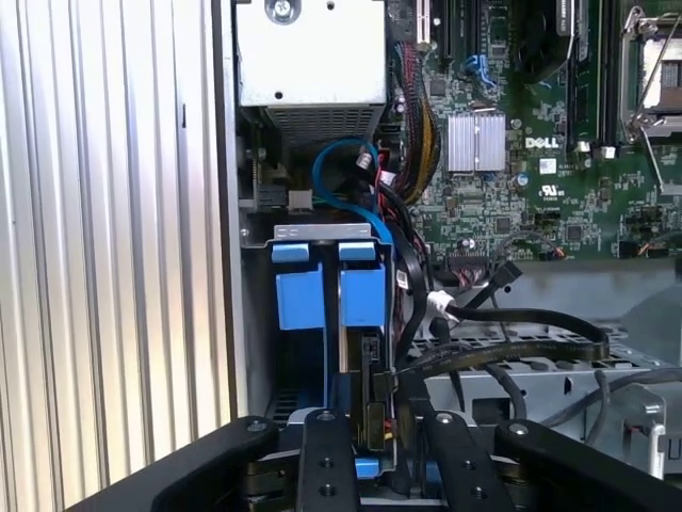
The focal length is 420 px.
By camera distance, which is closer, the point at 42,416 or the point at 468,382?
the point at 468,382

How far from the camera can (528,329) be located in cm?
35.1

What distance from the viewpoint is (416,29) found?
0.306 metres

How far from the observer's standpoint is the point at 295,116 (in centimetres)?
19.4

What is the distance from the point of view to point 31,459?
0.355 meters

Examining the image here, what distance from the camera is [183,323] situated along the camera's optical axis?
349 millimetres

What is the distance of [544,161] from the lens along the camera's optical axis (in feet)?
1.066

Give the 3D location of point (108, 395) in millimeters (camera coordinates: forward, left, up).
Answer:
(352, 197, -114)

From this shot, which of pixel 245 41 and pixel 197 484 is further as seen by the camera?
pixel 245 41

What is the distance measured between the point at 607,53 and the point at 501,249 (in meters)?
0.163

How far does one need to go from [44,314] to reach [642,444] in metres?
0.425

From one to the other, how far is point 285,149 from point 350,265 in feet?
0.274

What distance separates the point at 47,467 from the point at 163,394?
0.120m

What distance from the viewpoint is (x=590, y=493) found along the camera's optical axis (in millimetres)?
84

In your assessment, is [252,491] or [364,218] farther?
[364,218]

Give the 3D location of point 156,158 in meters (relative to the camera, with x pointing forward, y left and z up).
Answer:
(0.339, 0.150, 0.082)

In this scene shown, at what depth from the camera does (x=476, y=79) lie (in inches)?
12.54
